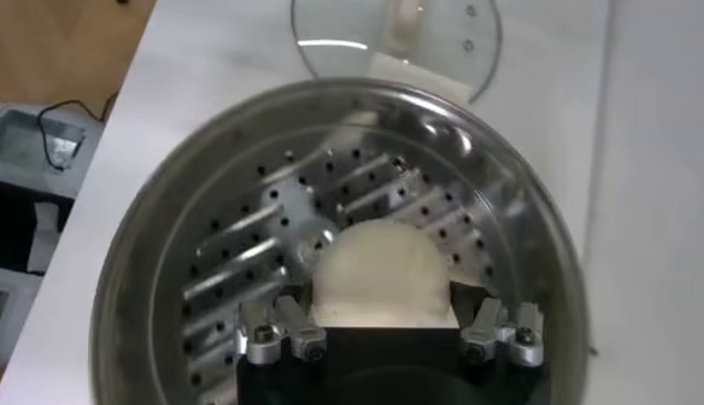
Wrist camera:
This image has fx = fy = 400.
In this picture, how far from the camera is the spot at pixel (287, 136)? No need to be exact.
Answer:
Roughly 32 centimetres from the viewpoint.
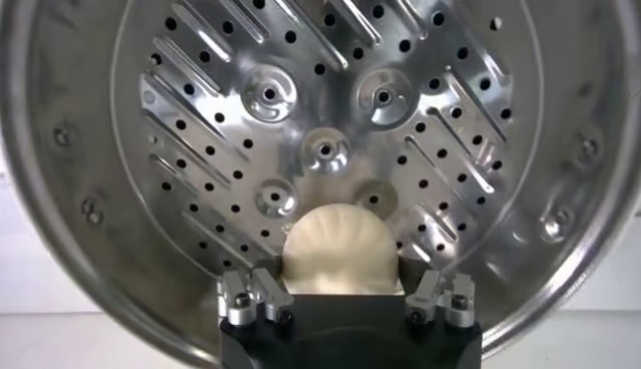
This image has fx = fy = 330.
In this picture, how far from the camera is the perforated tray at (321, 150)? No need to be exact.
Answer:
Roughly 22 centimetres from the viewpoint.
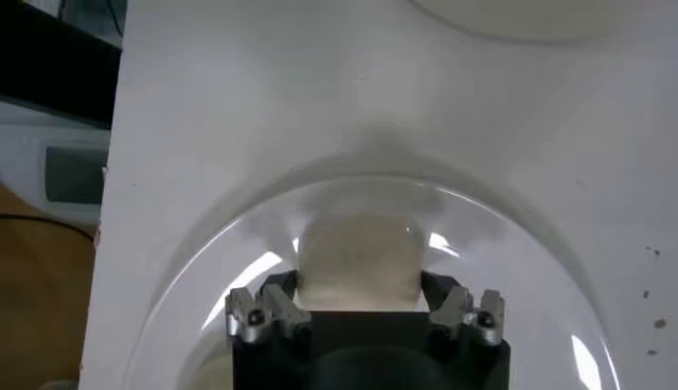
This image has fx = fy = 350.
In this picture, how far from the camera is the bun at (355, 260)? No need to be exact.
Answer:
Roughly 23 centimetres from the viewpoint.
